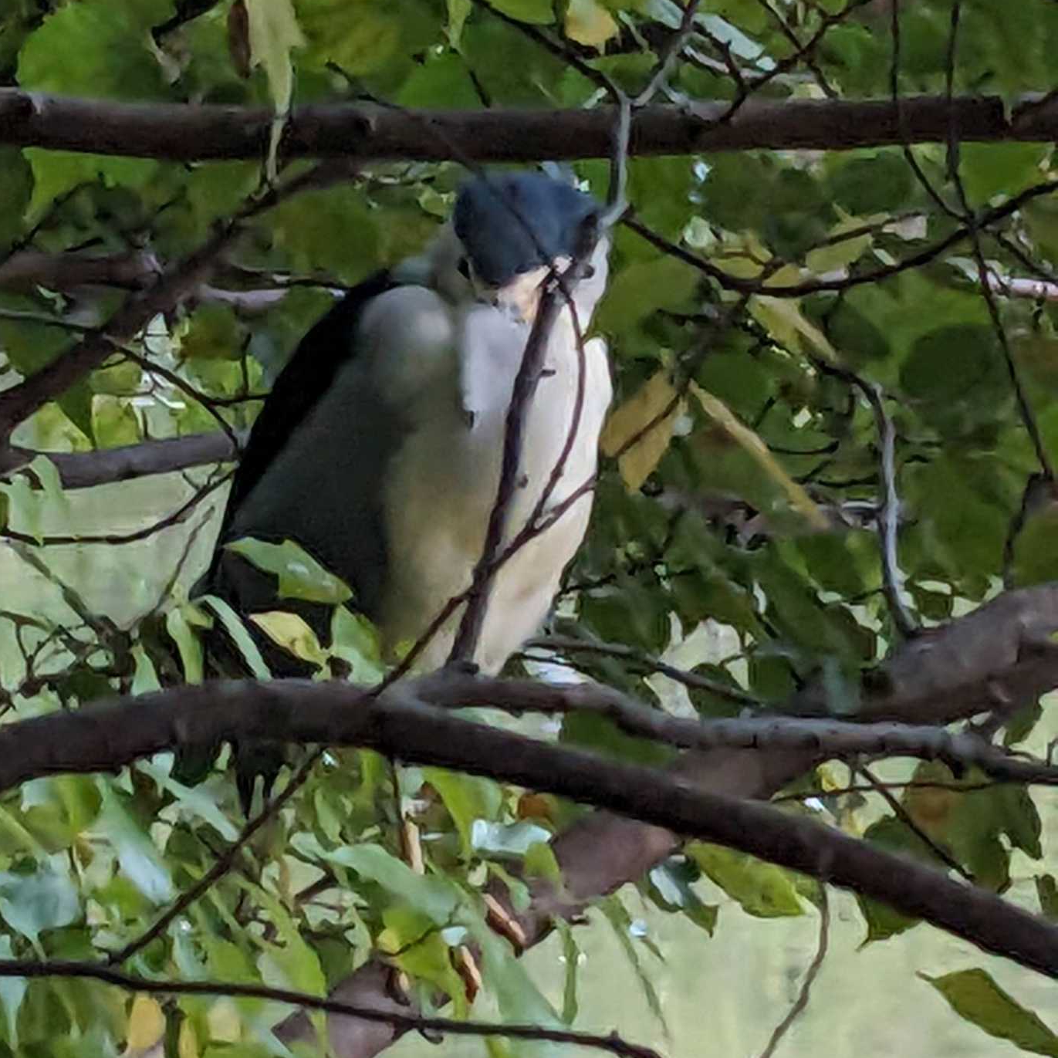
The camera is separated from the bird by 2.08 m.
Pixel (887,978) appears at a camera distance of 2.67 m.
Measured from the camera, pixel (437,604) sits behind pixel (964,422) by 0.35 m.
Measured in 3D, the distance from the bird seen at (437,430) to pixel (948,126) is 0.66 m.
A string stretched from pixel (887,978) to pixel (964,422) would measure 0.99 m.
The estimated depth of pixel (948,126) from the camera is 1.49 m.
